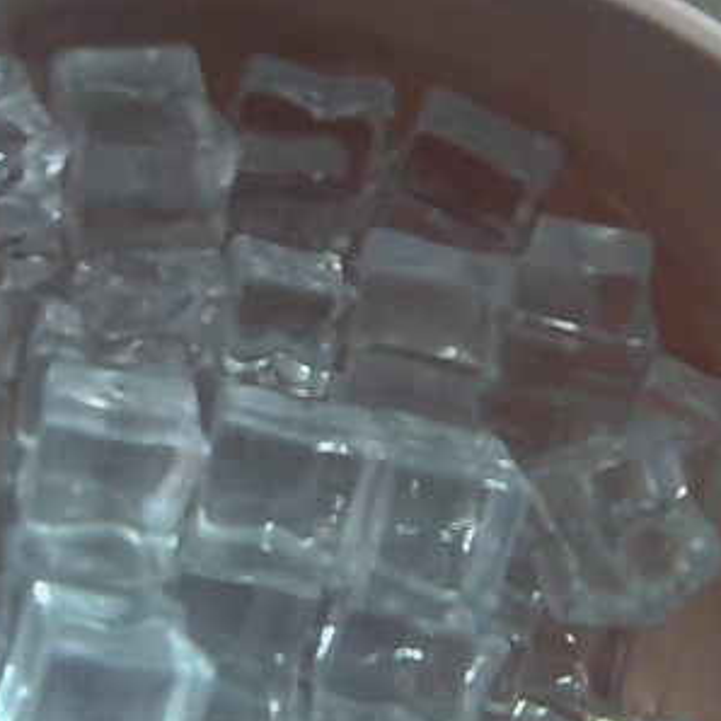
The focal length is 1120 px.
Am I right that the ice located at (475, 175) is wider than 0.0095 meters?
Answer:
yes
